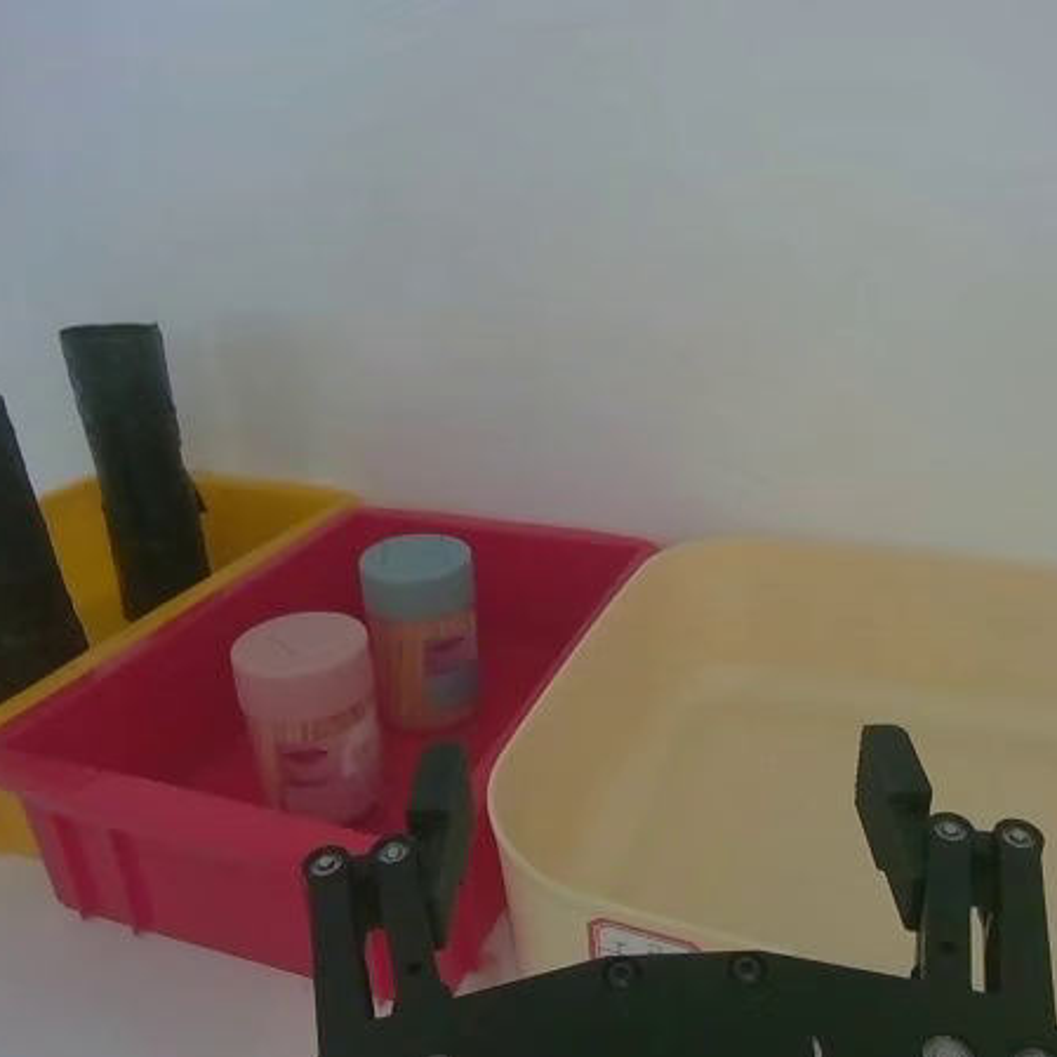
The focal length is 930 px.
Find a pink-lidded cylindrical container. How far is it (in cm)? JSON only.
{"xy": [302, 665], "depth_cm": 32.8}
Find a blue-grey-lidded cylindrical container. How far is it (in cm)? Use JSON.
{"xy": [417, 575], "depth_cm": 39.5}
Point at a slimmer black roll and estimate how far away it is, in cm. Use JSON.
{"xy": [118, 366], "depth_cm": 43.6}
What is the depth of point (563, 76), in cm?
40.4
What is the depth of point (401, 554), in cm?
41.2
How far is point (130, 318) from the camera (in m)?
0.528
